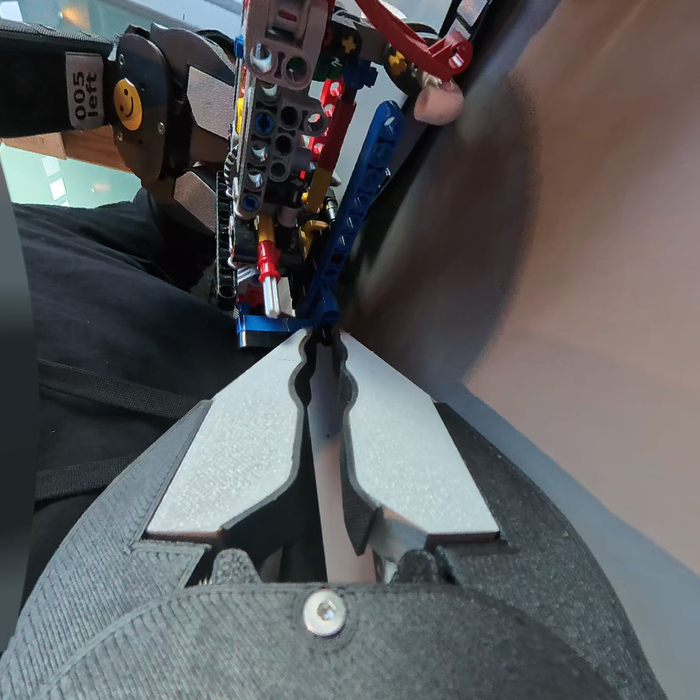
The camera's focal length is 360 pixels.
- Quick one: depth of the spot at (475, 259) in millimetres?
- 111 mm.
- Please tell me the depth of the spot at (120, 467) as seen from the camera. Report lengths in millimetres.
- 212 mm.
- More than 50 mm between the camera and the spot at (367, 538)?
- Yes.
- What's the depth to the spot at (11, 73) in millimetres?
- 159 mm.
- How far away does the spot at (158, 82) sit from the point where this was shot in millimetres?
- 200 mm.
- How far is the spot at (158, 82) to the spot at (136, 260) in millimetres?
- 158 mm.
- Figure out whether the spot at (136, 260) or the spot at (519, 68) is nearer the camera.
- The spot at (519, 68).
